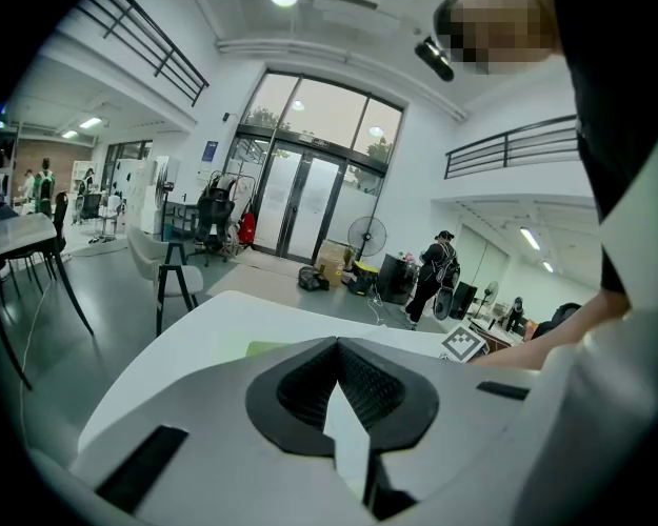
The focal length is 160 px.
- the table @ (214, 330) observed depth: 33 centimeters
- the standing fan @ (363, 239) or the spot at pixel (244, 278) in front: The spot at pixel (244, 278)
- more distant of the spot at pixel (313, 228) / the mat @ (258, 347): The spot at pixel (313, 228)
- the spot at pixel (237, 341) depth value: 33 centimeters
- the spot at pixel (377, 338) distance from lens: 50 centimeters
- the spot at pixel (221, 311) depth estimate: 40 centimeters
